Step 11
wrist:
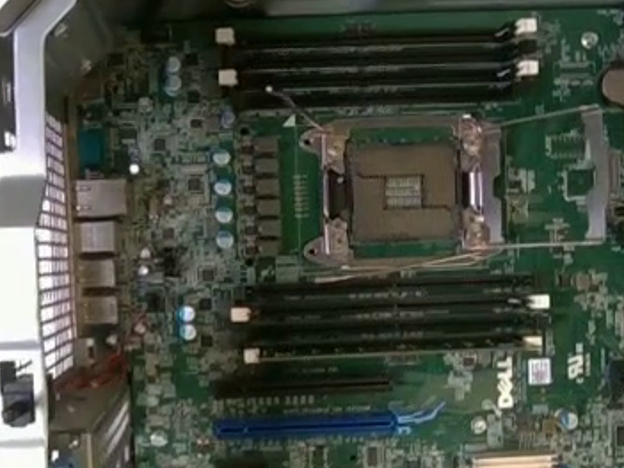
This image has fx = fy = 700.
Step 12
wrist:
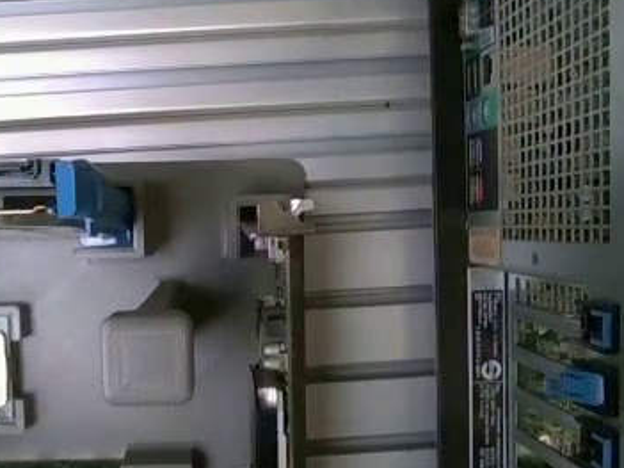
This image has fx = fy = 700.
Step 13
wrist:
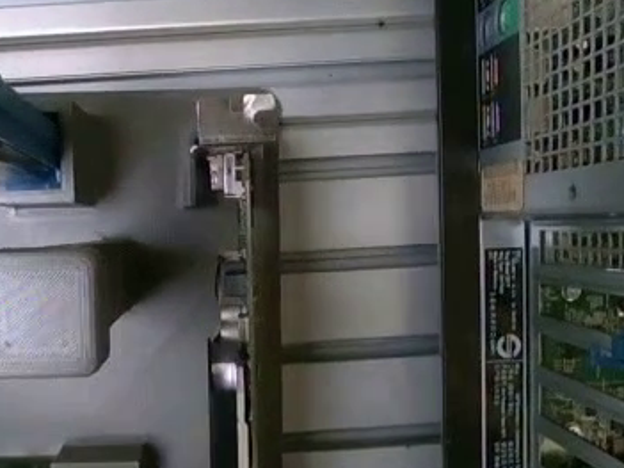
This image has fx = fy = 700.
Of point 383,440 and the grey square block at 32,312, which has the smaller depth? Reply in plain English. For point 383,440 versus the grey square block at 32,312, closer to the camera is the grey square block at 32,312.
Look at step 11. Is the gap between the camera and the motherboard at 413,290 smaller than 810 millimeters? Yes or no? yes
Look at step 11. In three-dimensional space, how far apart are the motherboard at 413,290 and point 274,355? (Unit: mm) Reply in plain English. The segment joining the motherboard at 413,290 and point 274,355 has a length of 78 millimeters.
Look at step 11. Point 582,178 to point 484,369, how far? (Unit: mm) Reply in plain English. A string stretched from point 582,178 to point 484,369 would measure 108 millimeters.
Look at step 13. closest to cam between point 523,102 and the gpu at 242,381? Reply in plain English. Out of point 523,102 and the gpu at 242,381, closest to the camera is the gpu at 242,381.
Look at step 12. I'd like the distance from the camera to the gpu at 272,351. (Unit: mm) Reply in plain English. Relative to the camera, the gpu at 272,351 sits at a depth of 290 millimeters.
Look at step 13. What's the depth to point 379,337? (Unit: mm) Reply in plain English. Point 379,337 sits 308 millimeters from the camera.
